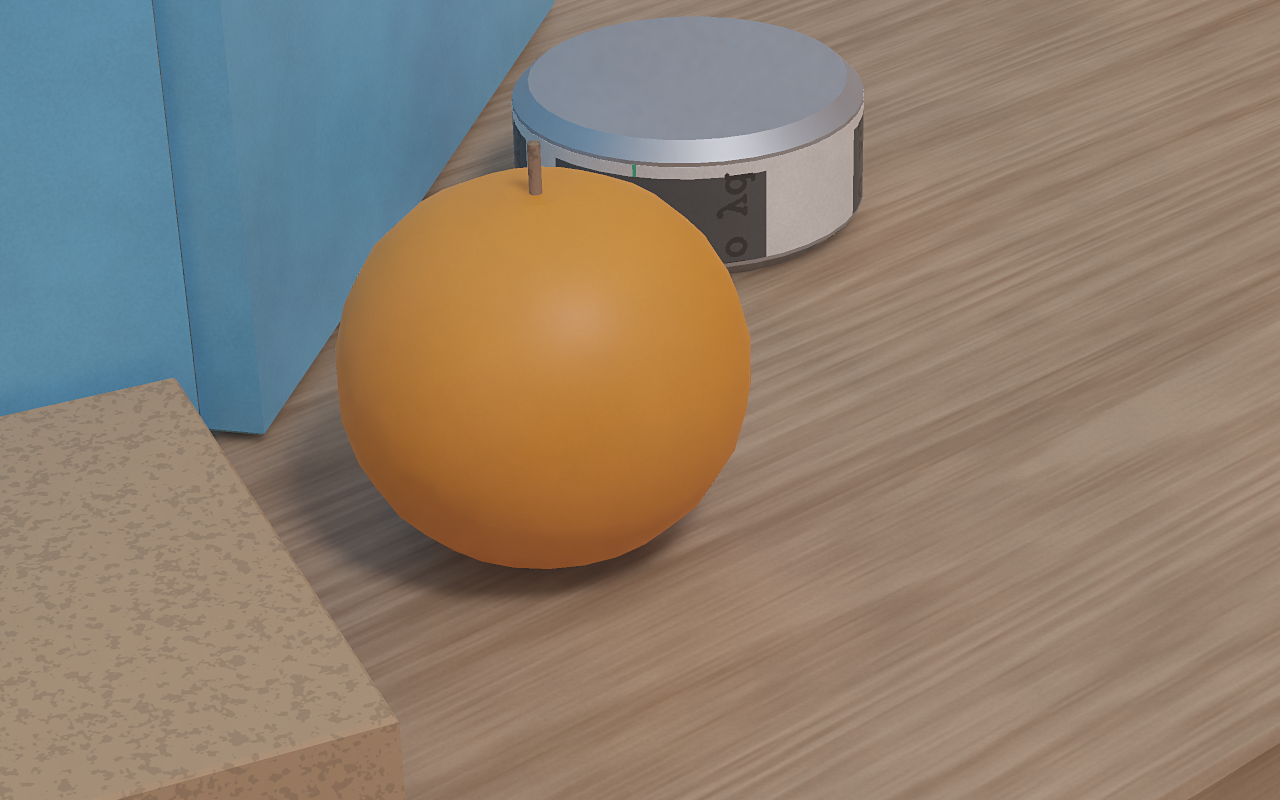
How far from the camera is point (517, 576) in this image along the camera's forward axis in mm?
548

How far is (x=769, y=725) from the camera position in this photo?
0.503 m

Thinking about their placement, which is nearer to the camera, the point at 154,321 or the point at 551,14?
the point at 154,321

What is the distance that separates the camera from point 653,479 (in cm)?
51.8

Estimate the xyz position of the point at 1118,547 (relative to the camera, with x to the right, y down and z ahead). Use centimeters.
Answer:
(9.4, 2.9, 55.2)

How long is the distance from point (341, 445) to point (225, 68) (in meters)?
0.087

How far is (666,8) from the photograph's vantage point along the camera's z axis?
81.2 centimetres

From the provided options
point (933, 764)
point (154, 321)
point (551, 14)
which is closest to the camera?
point (933, 764)

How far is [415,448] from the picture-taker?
1.694ft

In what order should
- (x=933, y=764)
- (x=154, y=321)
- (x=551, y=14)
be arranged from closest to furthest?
(x=933, y=764), (x=154, y=321), (x=551, y=14)

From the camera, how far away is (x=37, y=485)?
54.1 centimetres

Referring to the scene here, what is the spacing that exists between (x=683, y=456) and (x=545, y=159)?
0.157m

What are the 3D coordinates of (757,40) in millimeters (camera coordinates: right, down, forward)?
(29, -89, 695)

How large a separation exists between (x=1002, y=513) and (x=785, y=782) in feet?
0.327

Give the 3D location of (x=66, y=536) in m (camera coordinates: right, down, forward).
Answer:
(-0.107, 0.025, 0.524)

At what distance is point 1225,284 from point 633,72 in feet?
0.490

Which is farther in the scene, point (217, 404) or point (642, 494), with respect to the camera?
point (217, 404)

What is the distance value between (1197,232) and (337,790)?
0.963 feet

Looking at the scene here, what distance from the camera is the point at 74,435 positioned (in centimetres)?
55.8

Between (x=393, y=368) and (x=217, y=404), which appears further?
(x=217, y=404)

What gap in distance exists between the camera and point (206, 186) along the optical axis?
568mm

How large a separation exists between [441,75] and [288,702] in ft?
0.859

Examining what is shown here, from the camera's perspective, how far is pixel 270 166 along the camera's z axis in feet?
1.914
